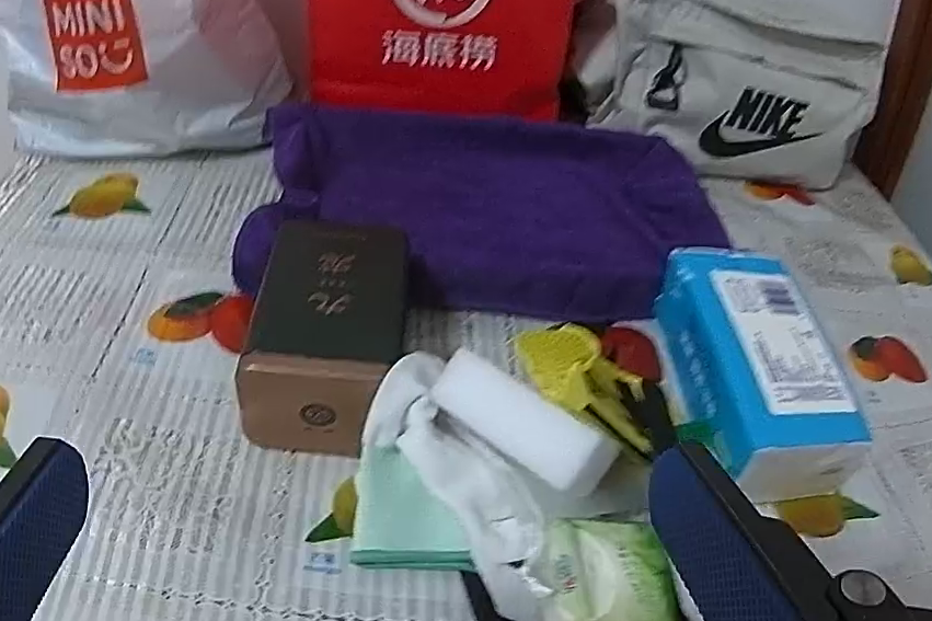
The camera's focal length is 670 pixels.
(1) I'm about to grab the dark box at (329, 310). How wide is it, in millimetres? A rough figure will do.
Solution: 76 millimeters
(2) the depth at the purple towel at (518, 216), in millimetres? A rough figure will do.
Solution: 518 millimeters
